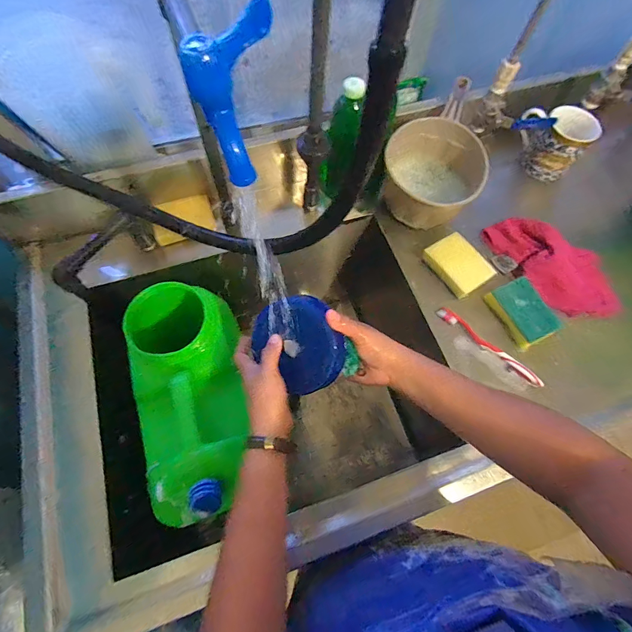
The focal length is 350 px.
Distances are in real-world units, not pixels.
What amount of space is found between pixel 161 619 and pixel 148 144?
0.788 m

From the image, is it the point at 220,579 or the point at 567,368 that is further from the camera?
the point at 567,368

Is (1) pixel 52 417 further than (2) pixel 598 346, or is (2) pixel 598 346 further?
(2) pixel 598 346

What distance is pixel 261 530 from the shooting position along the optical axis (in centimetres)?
34.9

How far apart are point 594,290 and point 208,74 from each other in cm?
66.7

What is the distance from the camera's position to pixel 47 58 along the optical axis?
49.3 centimetres

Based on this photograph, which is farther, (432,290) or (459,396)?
(432,290)

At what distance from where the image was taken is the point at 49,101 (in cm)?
51.4

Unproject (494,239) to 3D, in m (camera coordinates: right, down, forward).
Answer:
(0.323, -0.137, 0.639)

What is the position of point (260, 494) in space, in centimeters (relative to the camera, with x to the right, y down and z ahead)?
(-5.7, 18.3, 36.4)

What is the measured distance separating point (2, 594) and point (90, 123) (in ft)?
2.284

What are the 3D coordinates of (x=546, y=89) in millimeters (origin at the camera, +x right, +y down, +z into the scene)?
(456, -447, 701)

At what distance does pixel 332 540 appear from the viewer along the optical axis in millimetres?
519

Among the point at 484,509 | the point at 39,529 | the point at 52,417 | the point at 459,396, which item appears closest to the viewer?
the point at 459,396

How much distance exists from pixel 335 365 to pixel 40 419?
43.0cm

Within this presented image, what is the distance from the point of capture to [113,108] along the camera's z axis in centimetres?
55.1

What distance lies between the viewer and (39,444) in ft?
1.603

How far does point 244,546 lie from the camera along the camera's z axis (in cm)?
34.0

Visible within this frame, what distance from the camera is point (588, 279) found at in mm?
601

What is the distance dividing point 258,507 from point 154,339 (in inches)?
11.68

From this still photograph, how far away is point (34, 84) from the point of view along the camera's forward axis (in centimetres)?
50.1

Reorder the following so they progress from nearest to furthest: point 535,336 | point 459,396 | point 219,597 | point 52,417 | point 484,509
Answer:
point 219,597, point 459,396, point 52,417, point 535,336, point 484,509

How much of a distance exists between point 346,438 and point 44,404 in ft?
1.961
